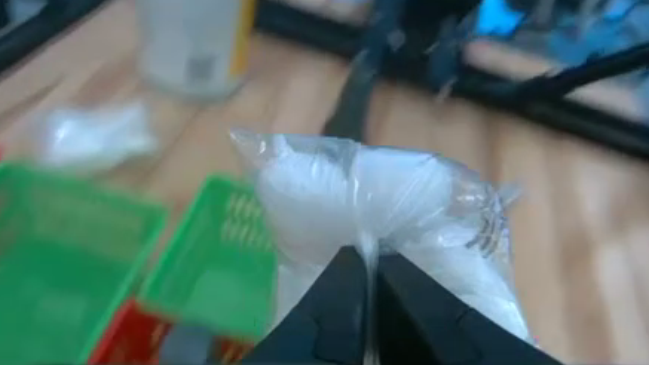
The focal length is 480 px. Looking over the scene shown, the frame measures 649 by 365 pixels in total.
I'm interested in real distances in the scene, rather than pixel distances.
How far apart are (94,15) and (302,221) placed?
0.523m

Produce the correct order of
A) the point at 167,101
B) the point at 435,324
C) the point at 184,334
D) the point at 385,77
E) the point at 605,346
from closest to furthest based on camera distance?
the point at 435,324
the point at 184,334
the point at 605,346
the point at 167,101
the point at 385,77

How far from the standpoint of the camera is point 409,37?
57.1cm

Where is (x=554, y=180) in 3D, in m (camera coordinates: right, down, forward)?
(0.255, -0.002, 0.528)

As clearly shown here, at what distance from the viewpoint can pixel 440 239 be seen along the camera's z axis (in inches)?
4.94

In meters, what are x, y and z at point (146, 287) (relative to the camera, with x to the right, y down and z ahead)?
(-0.100, 0.059, 0.270)

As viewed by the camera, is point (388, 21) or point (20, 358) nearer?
point (20, 358)

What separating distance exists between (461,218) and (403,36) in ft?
1.584

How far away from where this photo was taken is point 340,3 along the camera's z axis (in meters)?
0.699

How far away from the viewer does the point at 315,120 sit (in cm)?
50.3

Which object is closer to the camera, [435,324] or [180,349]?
[435,324]

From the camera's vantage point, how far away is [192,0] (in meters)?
0.405

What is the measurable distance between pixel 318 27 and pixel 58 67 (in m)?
0.303

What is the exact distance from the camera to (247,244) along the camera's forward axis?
0.364 m

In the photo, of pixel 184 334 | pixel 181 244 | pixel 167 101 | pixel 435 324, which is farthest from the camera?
pixel 167 101

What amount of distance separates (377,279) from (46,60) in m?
0.495

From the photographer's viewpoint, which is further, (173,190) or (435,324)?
(173,190)

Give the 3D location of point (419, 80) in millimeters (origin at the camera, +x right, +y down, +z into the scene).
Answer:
(116, -124, 586)

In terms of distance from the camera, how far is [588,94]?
0.662 meters

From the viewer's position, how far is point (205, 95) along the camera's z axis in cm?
47.4

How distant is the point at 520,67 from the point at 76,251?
610mm

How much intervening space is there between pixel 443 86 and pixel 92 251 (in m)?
0.420

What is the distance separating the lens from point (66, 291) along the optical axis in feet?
1.038
